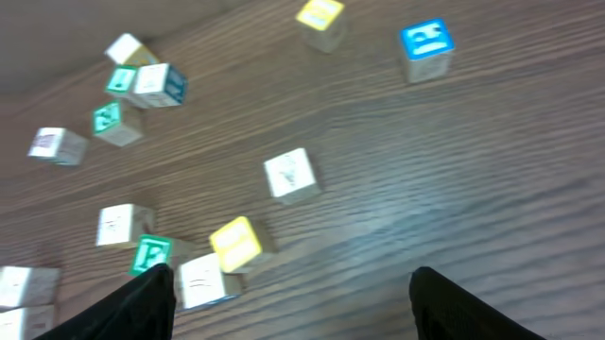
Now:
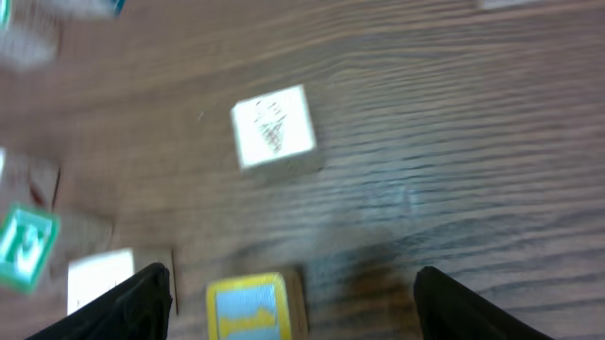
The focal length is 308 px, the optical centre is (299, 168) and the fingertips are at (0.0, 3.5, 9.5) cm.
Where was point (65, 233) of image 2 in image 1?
[174, 248]
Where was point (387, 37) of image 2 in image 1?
[354, 106]
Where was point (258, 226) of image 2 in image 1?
[286, 232]
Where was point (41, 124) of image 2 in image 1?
[139, 183]
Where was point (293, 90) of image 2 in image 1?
[299, 150]
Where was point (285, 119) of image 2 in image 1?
[295, 168]
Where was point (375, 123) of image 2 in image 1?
[352, 161]
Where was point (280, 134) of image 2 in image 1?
[294, 176]
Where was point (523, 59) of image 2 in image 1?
[437, 113]
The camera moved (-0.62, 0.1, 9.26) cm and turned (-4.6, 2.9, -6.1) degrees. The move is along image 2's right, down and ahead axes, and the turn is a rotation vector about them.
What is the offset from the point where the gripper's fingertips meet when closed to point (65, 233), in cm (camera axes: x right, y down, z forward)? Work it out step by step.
Same point in image 1: (174, 248)
Lens distortion: small
Without the rotation = (174, 248) rotated by (4.6, -2.9, 6.1) degrees = (151, 209)
Disparity in x = 151 - 65 = 86 px
Pixels from centre = 151 - 299 = -148 px
Depth = (focal length * move right - pixels from centre * move ahead) / disparity = (308 * (-0.62) - (-148) * 9.26) / 86 = (-190.96 - (-1370.48)) / 86 = 1179.52 / 86 = 13.7 cm
Right of the camera: about -10.6 cm
Down from the camera: about 3.0 cm
Offset = (right, down, depth) - fingertips = (-10.6, 3.0, 13.7) - (0.0, 3.5, 9.5) = (-10.6, -0.5, 4.2) cm
Between the fingers? no
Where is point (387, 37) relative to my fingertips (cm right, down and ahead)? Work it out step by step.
Same point in image 1: (354, 106)
Lens distortion: small
Without the rotation = (354, 106) rotated by (4.6, -2.9, 6.1) degrees = (347, 86)
Disparity in y = 86 - 37 = 49 px
Pixels from centre = 86 - 168 = -82 px
Depth = (focal length * move down - pixels from centre * move ahead) / disparity = (308 * 0.1 - (-82) * 9.26) / 49 = (30.8 - (-759.32)) / 49 = 790.12 / 49 = 16.1 cm
Right of the camera = (x - centre x) * depth / focal length = (387 - 299) * 16.1 / 308 = 4.6 cm
Down from the camera = (y - centre y) * depth / focal length = (37 - 168) * 16.1 / 308 = -6.8 cm
Offset = (right, down, depth) - fingertips = (4.6, -6.8, 16.1) - (0.0, 3.5, 9.5) = (4.6, -10.3, 6.6) cm
Between the fingers? no
